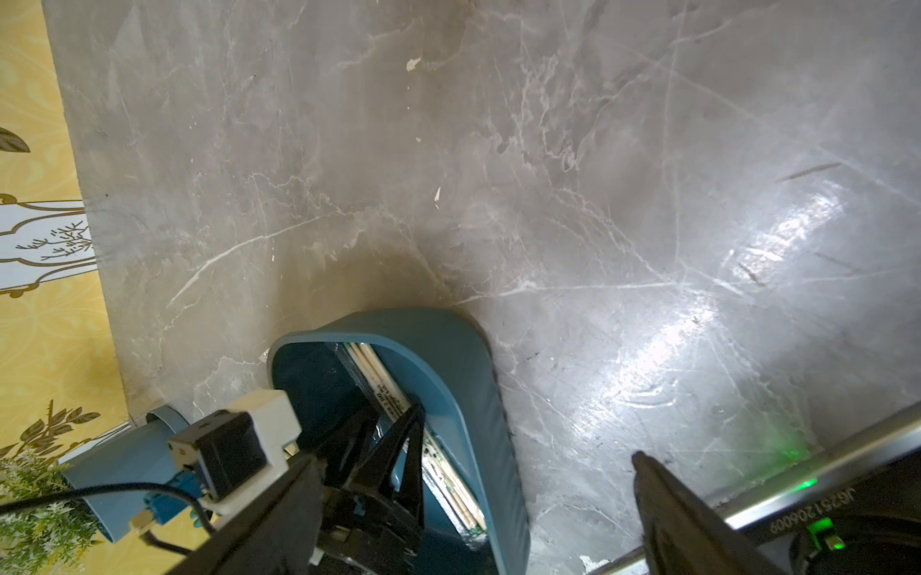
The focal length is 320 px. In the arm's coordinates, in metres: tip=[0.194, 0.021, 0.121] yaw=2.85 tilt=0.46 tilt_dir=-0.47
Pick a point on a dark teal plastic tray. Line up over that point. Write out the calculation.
Dark teal plastic tray: at (302, 372)
Where the gripper would land: (555, 307)
Offset right in the image ~ -0.167 m
Offset up in the image ~ -0.062 m
Image right, in the arm's axes = (cos(yaw), sin(yaw)) = (cos(2.85), sin(2.85)) = (-0.958, 0.287)
Image up, in the arm's axes = (-sin(yaw), cos(yaw)) = (-0.287, -0.958)
Move = offset right * image right + offset up * image up = -0.167 * (-0.958, 0.287) + (-0.062) * (-0.287, -0.958) = (0.178, 0.011) m
Goal = tip + move = (0.194, 0.021) + (0.178, 0.011) = (0.372, 0.032) m
Distance to move = sqrt(0.178**2 + 0.011**2) = 0.178 m
Lined up to begin with (within 0.02 m)? 0.178 >= 0.02, so no
